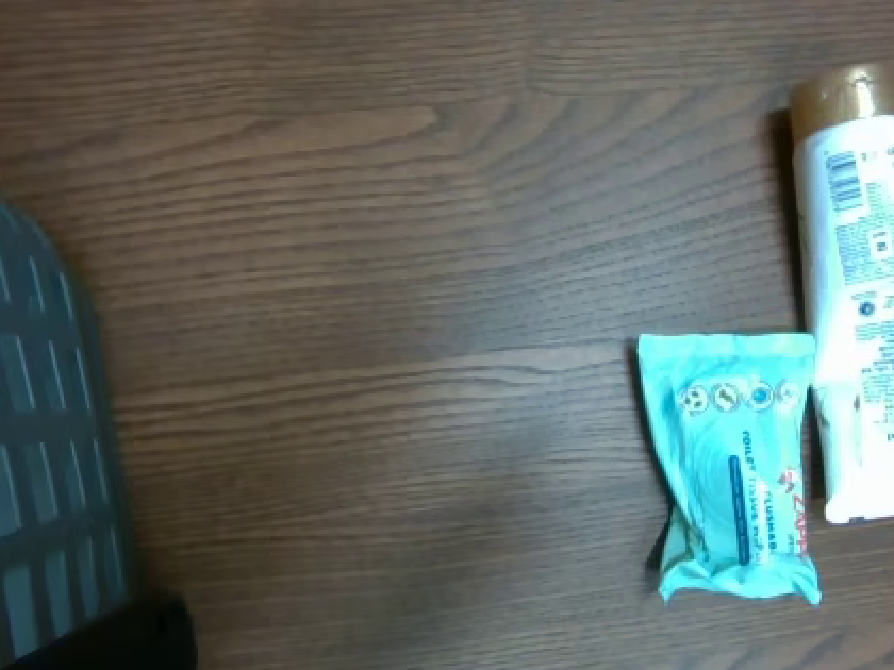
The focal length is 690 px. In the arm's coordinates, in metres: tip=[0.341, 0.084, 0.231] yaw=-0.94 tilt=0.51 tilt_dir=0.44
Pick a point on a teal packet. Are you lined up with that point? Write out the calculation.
Teal packet: at (724, 381)
Spot straight below the gripper: (489, 477)
Offset right in the image ≈ 0.108 m
Offset up in the image ≈ 0.046 m
Image right, in the arm's axes = (cos(yaw), sin(yaw)) = (cos(-0.94), sin(-0.94)) = (0.590, -0.808)
Image up, in the arm's axes = (-sin(yaw), cos(yaw)) = (0.808, 0.590)
Move = offset right × image right + offset up × image up = 0.108 × (0.590, -0.808) + 0.046 × (0.808, 0.590) = (0.101, -0.060) m
Target = tip + move = (0.341, 0.084) + (0.101, -0.060) = (0.442, 0.024) m
Distance to move = √(0.101² + (-0.060)²) = 0.117 m
Lined up (within 0.02 m)? 0.117 ≥ 0.02, so no
